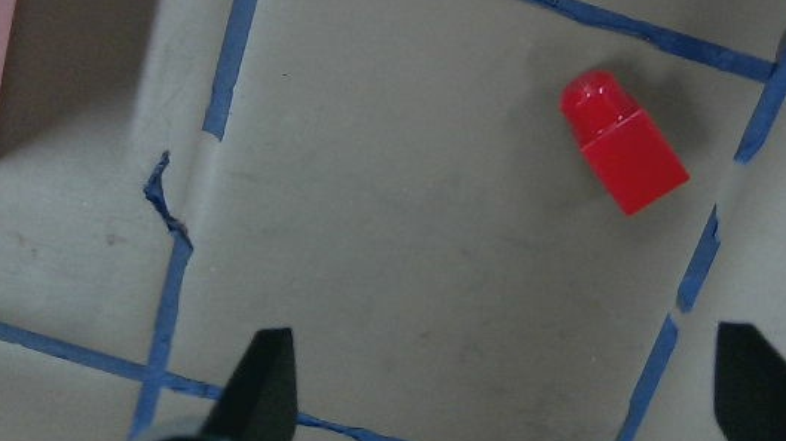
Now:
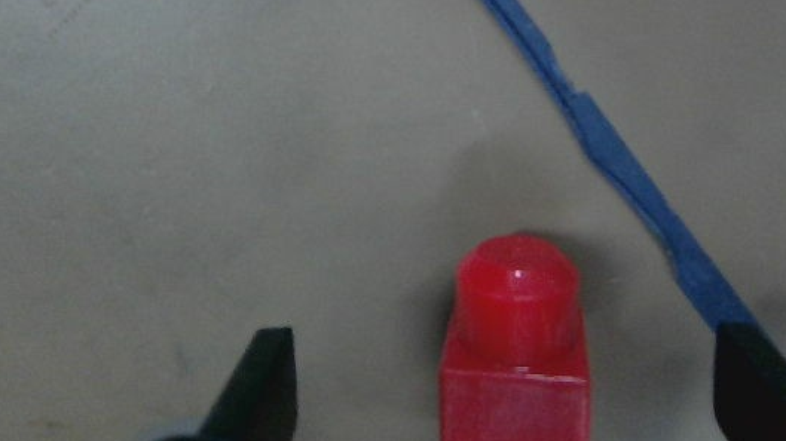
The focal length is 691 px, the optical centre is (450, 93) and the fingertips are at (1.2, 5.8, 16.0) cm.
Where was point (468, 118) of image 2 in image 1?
[519, 42]
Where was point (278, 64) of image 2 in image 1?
[422, 78]
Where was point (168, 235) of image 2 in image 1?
[422, 194]
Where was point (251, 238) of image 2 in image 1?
[460, 168]
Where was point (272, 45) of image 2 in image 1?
[414, 72]
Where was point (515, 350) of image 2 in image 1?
[604, 120]
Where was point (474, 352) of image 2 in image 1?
[588, 133]
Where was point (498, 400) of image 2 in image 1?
[612, 144]
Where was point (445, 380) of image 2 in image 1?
[586, 153]
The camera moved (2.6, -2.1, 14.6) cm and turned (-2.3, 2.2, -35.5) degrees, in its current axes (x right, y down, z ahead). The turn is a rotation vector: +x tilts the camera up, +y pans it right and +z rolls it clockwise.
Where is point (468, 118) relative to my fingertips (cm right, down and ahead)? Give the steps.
Match in image 1: (519, 42)
Lens distortion: small
Corrected for the turn = (519, 42) rotated by (2.3, -2.2, 35.5) degrees = (519, 58)
Parallax in y = 58 - 118 = -60 px
Pixels from centre = 58 - 93 = -35 px
Depth = (focal length * move down - pixels from centre * move ahead) / parallax = (691 * (-2.1) - (-35) * 14.6) / (-60) = (-1451.1 - (-511)) / (-60) = -940.1 / (-60) = 15.7 cm
Right of the camera = (x - centre x) * depth / focal length = (468 - 450) * 15.7 / 691 = 0.4 cm
Down from the camera = (y - centre y) * depth / focal length = (118 - 93) * 15.7 / 691 = 0.6 cm
From the fingertips = (right, down, depth) - fingertips = (0.4, 0.6, 15.7) - (1.2, 5.8, 16.0) = (-0.8, -5.2, -0.3) cm
Would closing now pinch that exact spot? no
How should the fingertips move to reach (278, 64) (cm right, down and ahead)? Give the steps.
Match in image 1: (422, 78)
Lens distortion: small
Corrected for the turn = (422, 78) rotated by (2.3, -2.2, 35.5) degrees = (419, 30)
Parallax in x = 419 - 278 = 141 px
Pixels from centre = 419 - 450 = -31 px
Depth = (focal length * move right - pixels from centre * move ahead) / parallax = (691 * 2.6 - (-31) * 14.6) / 141 = (1796.6 - (-452.6)) / 141 = 2249.2 / 141 = 16.0 cm
Right of the camera = (x - centre x) * depth / focal length = (278 - 450) * 16.0 / 691 = -4.0 cm
Down from the camera = (y - centre y) * depth / focal length = (64 - 93) * 16.0 / 691 = -0.7 cm
From the fingertips = (right, down, depth) - fingertips = (-4.0, -0.7, 16.0) - (1.2, 5.8, 16.0) = (-5.2, -6.5, 0.0) cm
Would closing now pinch that exact spot? no
